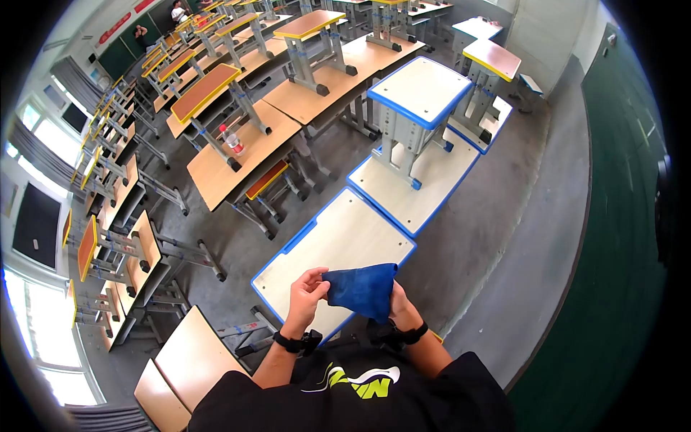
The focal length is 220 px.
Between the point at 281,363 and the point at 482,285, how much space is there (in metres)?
1.532

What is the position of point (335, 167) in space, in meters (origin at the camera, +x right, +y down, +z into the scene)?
(-0.015, -0.363, 1.756)

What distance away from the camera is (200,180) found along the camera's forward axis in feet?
3.517

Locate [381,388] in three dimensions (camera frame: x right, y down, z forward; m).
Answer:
(0.068, 0.274, 0.260)

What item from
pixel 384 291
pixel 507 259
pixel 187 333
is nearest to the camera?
pixel 384 291

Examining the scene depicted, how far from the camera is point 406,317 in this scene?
16.02 inches

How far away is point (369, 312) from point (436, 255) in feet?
4.322

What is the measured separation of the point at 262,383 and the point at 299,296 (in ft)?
0.731

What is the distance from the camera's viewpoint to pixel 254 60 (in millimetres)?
1389

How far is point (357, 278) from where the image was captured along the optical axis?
429mm

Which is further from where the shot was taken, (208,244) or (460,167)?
(208,244)

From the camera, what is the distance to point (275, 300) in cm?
81.7

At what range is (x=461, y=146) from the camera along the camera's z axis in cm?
92.0

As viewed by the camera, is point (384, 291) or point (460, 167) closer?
point (384, 291)

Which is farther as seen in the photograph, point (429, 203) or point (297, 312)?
point (429, 203)

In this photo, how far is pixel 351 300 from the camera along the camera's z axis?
0.415 m

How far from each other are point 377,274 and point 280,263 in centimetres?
55.6

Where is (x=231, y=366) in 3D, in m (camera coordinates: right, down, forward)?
(-0.475, 0.684, 0.726)

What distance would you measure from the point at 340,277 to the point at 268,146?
34.60 inches

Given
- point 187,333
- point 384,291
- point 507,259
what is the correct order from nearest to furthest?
1. point 384,291
2. point 187,333
3. point 507,259

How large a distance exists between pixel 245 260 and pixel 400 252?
129.8 cm

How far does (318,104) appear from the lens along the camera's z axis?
1155mm

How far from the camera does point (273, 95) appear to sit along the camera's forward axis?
1.222 meters
